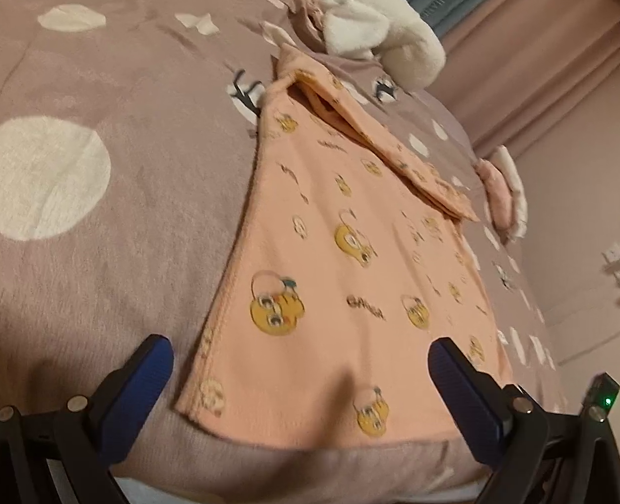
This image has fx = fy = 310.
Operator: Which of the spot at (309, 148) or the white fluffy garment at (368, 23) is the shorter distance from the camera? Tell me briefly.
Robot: I'd say the spot at (309, 148).
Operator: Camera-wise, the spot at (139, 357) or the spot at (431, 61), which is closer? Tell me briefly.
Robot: The spot at (139, 357) sits closer.
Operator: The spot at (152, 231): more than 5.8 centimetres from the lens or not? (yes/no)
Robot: yes
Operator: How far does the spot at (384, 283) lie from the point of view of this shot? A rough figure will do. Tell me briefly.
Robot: Approximately 19 centimetres.
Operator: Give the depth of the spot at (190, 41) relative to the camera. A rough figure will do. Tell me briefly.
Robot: I'd say 21 centimetres.
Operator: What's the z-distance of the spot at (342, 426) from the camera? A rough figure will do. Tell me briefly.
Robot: The spot at (342, 426) sits about 11 centimetres away.
